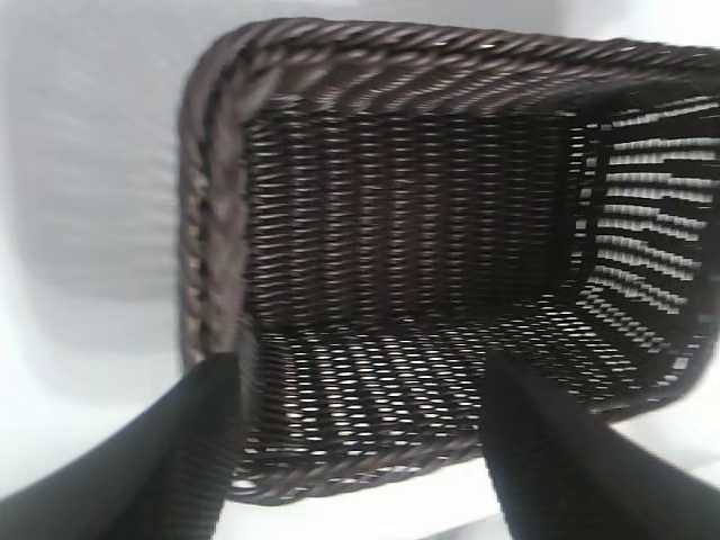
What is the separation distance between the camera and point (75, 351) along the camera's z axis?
308mm

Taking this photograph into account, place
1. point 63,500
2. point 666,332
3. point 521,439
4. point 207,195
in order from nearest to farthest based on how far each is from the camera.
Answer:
1. point 63,500
2. point 521,439
3. point 207,195
4. point 666,332

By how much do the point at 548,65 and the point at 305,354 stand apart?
0.609 ft

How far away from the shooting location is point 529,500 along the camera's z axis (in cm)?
9.8

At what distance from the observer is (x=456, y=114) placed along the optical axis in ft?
1.140

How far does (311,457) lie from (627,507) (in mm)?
191

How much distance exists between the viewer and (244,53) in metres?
0.188

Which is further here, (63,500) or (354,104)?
(354,104)

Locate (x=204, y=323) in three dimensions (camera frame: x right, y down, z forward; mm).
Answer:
(-59, 25, 210)

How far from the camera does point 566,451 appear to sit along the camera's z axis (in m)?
0.083

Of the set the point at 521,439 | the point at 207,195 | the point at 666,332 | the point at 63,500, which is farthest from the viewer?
the point at 666,332

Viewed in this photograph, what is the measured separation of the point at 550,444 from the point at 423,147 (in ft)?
0.886

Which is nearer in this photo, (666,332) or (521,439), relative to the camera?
(521,439)

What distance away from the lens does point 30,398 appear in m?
0.305

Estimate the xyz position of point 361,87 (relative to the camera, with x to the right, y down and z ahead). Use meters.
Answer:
(-0.003, -0.081, 0.281)

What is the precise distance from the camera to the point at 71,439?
319 millimetres

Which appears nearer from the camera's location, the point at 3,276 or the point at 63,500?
the point at 63,500

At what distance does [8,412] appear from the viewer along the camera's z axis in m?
0.302

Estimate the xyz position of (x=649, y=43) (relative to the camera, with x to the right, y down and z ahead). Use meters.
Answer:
(0.126, -0.095, 0.261)

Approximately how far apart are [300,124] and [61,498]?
261mm

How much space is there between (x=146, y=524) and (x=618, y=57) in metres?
0.259

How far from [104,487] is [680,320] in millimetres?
354

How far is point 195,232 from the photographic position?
200 millimetres
